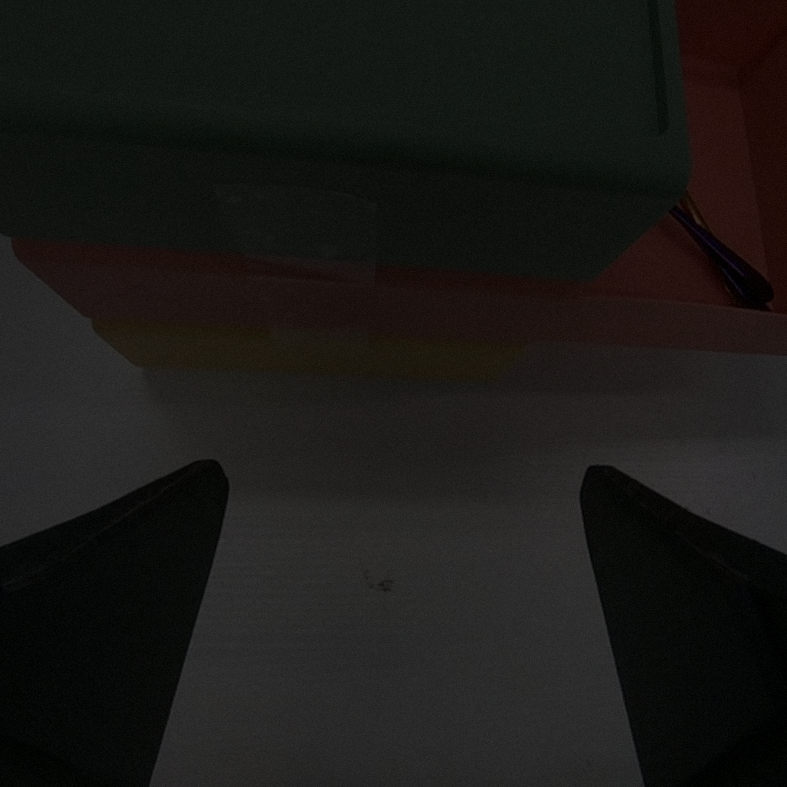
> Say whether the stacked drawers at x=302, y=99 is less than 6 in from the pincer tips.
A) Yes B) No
A
